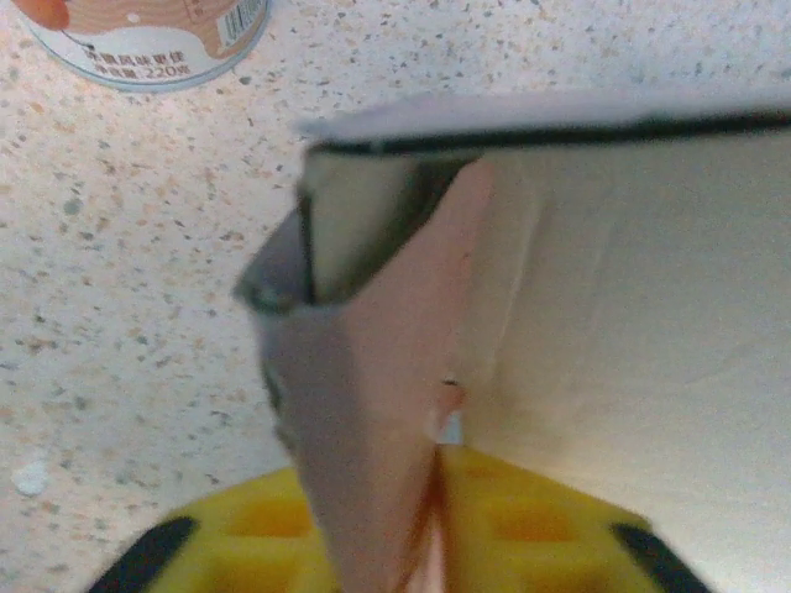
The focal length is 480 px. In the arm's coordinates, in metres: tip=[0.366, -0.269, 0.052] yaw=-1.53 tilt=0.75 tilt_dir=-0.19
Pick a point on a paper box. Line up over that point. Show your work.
Paper box: at (618, 309)
Where the gripper would land: (372, 456)
Offset right in the image ≈ 0.064 m
Offset up in the image ≈ 0.038 m
Image right, in the arm's axes = (cos(yaw), sin(yaw)) = (cos(-1.53), sin(-1.53)) = (0.041, -0.999)
Image up, in the arm's axes = (-sin(yaw), cos(yaw)) = (0.999, 0.041)
Move = offset right · image right + offset up · image up = 0.064 · (0.041, -0.999) + 0.038 · (0.999, 0.041) = (0.041, -0.062) m
New position = tip + move = (0.366, -0.269) + (0.041, -0.062) = (0.407, -0.331) m
Distance to move = √(0.041² + (-0.062)²) = 0.074 m
Already lined up (within 0.02 m)? 0.074 ≥ 0.02, so no
